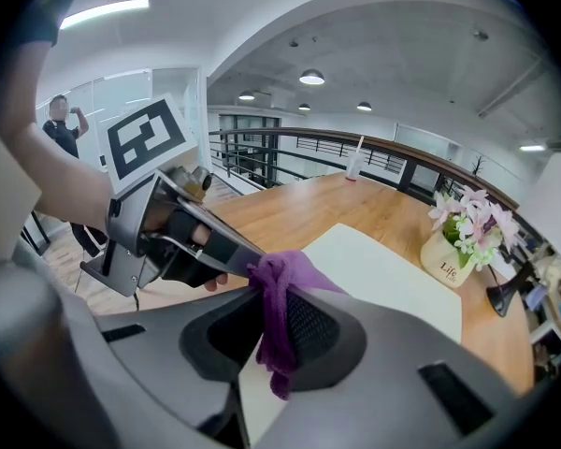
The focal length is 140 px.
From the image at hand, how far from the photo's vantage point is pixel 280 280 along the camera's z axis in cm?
10.0

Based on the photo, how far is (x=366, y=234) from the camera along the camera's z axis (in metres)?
0.318

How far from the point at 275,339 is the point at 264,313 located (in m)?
0.025

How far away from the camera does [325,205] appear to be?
429 mm

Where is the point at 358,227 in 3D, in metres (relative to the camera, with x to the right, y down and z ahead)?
(0.200, 0.009, 0.340)

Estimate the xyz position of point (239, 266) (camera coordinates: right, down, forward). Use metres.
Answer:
(-0.034, 0.035, 0.115)

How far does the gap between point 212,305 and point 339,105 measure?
6626mm

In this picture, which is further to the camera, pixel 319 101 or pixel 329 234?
pixel 319 101

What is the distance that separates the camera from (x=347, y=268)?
163mm

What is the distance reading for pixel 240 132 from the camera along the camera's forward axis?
1.793m

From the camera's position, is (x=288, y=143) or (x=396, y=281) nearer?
(x=396, y=281)

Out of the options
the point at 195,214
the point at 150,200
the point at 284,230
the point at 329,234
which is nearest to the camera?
the point at 150,200

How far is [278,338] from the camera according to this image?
9.5cm

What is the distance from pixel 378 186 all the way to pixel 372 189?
95 mm

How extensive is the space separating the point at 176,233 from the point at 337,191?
551 mm

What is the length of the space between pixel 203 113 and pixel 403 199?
3715 mm

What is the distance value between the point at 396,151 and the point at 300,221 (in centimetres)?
74.8

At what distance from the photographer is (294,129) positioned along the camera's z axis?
114.5cm

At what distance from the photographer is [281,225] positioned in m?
0.332

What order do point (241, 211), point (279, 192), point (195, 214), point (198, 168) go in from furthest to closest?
point (279, 192) → point (241, 211) → point (198, 168) → point (195, 214)

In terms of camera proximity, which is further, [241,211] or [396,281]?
[241,211]

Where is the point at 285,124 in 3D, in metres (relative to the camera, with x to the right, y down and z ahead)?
(0.280, -4.778, 5.958)

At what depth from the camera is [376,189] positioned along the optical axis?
0.601 m
